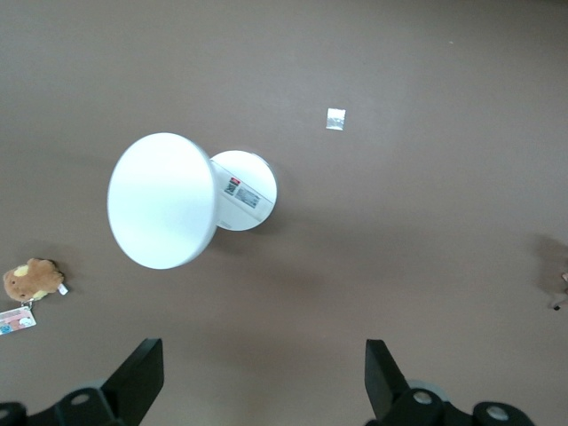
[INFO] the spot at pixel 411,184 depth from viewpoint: 52.6 cm.
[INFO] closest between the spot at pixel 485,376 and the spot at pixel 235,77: The spot at pixel 235,77.
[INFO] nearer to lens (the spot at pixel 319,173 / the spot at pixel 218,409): The spot at pixel 319,173.
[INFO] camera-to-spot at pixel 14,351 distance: 59.9 cm.
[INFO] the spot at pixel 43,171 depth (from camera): 53.7 cm.
